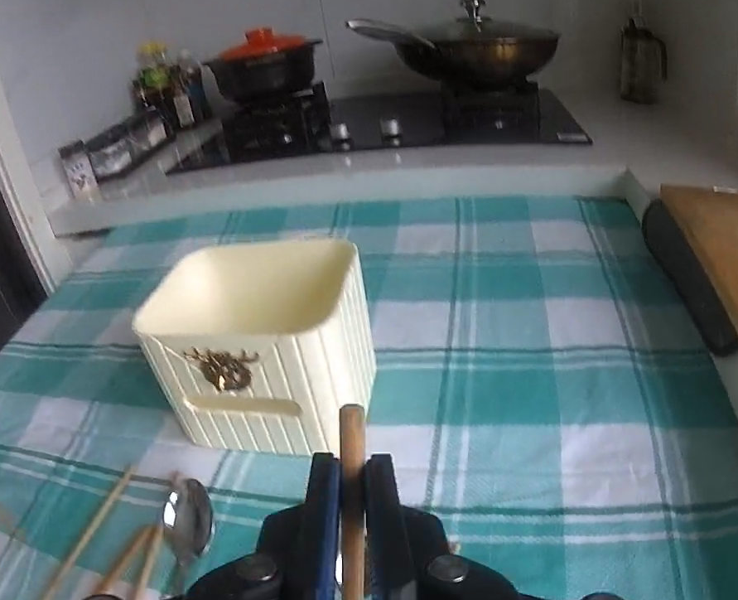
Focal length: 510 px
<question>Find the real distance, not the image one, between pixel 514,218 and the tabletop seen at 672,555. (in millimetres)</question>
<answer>Best guess: 492 millimetres.</answer>
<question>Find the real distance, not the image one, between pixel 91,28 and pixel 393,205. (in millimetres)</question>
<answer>Best guess: 870 millimetres.</answer>
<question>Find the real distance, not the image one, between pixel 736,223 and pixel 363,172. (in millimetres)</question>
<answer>Best guess: 515 millimetres.</answer>
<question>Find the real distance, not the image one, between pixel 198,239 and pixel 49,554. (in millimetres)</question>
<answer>Best guess: 529 millimetres.</answer>
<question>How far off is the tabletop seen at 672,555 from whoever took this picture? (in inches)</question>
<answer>That's 10.6 inches.</answer>
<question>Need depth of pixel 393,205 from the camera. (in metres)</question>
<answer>0.743 metres.</answer>
